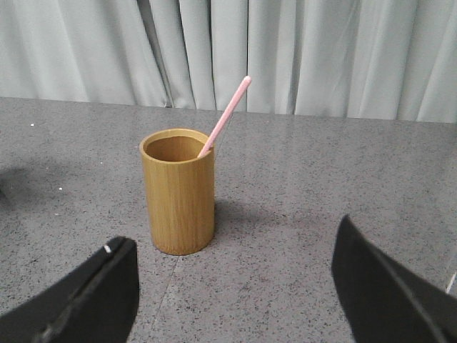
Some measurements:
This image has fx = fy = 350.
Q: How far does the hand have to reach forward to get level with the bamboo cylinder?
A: about 238mm
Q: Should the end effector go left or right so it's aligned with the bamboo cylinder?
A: left
